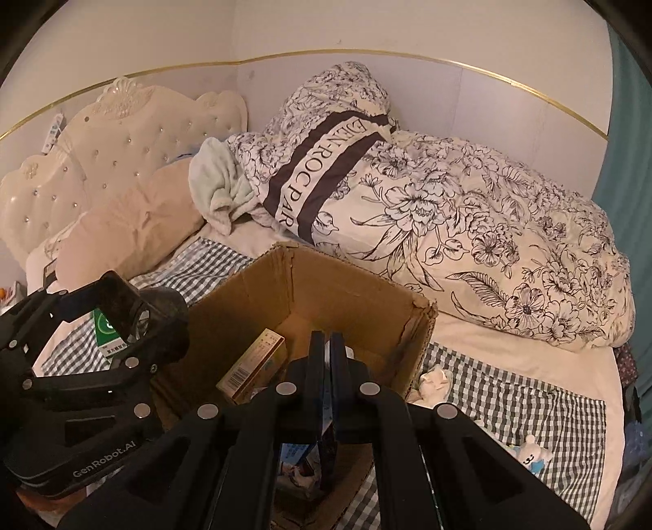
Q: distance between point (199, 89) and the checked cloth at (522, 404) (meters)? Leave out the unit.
1.853

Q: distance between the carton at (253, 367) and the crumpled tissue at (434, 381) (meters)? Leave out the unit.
0.247

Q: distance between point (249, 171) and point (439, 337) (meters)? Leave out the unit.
0.528

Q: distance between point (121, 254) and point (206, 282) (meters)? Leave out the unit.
0.214

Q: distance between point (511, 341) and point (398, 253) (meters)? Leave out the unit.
0.306

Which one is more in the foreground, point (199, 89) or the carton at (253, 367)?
carton at (253, 367)

